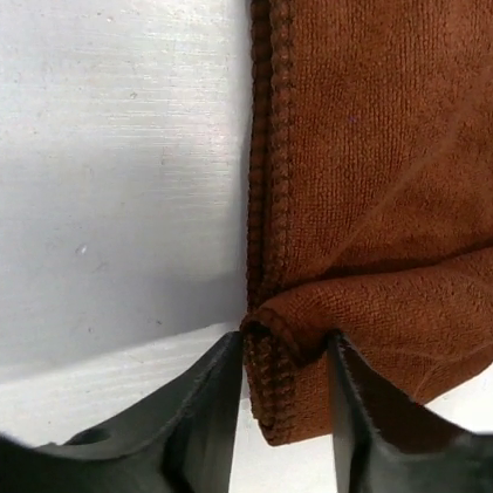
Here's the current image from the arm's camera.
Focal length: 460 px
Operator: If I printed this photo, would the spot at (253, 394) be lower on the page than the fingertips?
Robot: Yes.
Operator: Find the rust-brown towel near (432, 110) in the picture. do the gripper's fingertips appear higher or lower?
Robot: Lower.
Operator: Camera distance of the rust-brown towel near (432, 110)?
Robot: 13.5 cm.
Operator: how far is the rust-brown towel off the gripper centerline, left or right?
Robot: Right by 4.5 cm.
